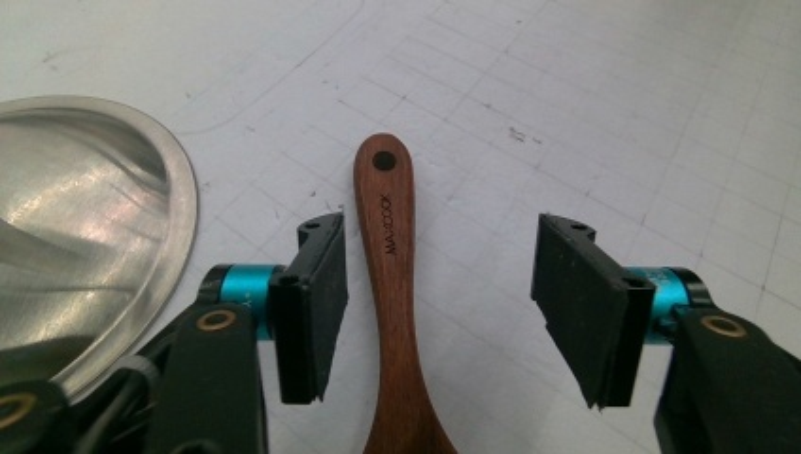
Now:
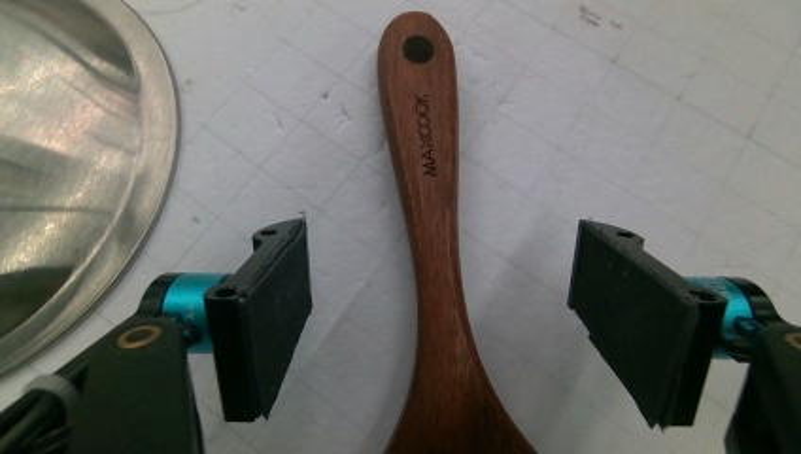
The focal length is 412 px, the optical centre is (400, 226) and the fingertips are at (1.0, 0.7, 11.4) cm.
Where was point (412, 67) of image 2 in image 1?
[379, 173]
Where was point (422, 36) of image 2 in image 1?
[387, 152]
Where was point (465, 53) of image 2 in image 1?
[422, 162]
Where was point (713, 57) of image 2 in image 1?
[611, 164]
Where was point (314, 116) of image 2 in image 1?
[304, 210]
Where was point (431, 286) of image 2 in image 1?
[390, 339]
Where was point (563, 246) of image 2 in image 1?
[500, 310]
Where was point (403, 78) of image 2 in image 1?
[372, 182]
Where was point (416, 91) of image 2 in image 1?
[381, 191]
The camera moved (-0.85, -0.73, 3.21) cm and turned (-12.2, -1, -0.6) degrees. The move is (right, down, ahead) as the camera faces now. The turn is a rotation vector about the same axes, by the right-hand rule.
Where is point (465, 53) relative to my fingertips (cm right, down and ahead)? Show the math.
Same point in image 1: (422, 162)
Lens distortion: small
With the camera's turn undone = (422, 162) rotated by (12.2, 1, 0.6) degrees = (432, 68)
Parallax in x = 432 − 465 = -33 px
Pixels from centre = 432 − 400 = 32 px
Depth = (focal length × move right − pixels from centre × move ahead) / parallax = (412 × (-0.85) − 32 × 3.21) / (-33) = (-350.2 − 102.72) / (-33) = -452.92 / (-33) = 13.7 cm
Right of the camera = (x − centre x) × depth / focal length = (465 − 400) × 13.7 / 412 = 2.2 cm
Down from the camera = (y − centre y) × depth / focal length = (53 − 226) × 13.7 / 412 = -5.8 cm
Offset = (right, down, depth) − fingertips = (2.2, -5.8, 13.7) − (1.0, 0.7, 11.4) = (1.2, -6.5, 2.3) cm
Between the fingers? no
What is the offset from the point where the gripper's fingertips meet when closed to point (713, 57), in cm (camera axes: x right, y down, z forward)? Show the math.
Same point in image 1: (611, 164)
Lens distortion: small
With the camera's turn undone = (611, 164) rotated by (12.2, 1, 0.6) degrees = (634, 71)
Parallax in x = 634 − 713 = -79 px
Pixels from centre = 634 − 400 = 234 px
Depth = (focal length × move right − pixels from centre × move ahead) / parallax = (412 × (-0.85) − 234 × 3.21) / (-79) = (-350.2 − 751.14) / (-79) = -1101.34 / (-79) = 13.9 cm
Right of the camera ≈ 10.7 cm
Down from the camera ≈ -5.8 cm
Offset = (right, down, depth) − fingertips = (10.7, -5.8, 13.9) − (1.0, 0.7, 11.4) = (9.7, -6.5, 2.5) cm
Between the fingers? no
